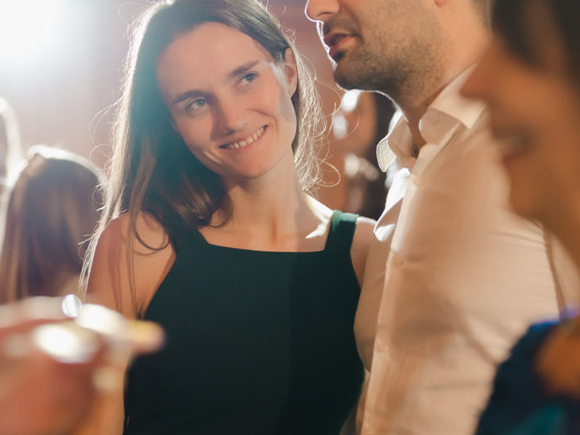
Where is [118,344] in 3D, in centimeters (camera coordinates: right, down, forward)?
(-12, 9, 67)

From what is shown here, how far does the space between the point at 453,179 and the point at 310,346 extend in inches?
17.1

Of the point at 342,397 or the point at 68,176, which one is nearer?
the point at 342,397

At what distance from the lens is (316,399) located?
1.73 m

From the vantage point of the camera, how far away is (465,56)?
1.85 m

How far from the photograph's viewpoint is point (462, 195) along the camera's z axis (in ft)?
4.94

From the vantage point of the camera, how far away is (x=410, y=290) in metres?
1.49

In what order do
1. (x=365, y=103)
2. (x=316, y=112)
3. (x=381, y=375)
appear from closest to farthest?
1. (x=381, y=375)
2. (x=316, y=112)
3. (x=365, y=103)

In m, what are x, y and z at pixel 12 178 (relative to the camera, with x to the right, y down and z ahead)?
(-0.85, -0.12, 2.82)

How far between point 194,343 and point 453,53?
76cm

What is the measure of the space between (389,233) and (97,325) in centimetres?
117

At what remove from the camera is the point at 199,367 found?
1.70 m

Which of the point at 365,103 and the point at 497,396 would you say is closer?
the point at 497,396

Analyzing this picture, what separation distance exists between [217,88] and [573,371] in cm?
120

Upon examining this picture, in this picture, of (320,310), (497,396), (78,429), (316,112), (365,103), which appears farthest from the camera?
(365,103)

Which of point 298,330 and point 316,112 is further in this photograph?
point 316,112

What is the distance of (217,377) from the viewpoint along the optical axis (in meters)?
1.70

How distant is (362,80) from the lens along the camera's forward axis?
6.20 ft

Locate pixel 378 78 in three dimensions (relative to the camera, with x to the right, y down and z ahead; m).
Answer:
(0.18, -0.28, 1.85)

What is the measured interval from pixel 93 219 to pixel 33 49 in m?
4.59

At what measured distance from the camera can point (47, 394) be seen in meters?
0.69

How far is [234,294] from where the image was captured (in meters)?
1.76

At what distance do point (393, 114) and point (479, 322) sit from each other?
1812 millimetres
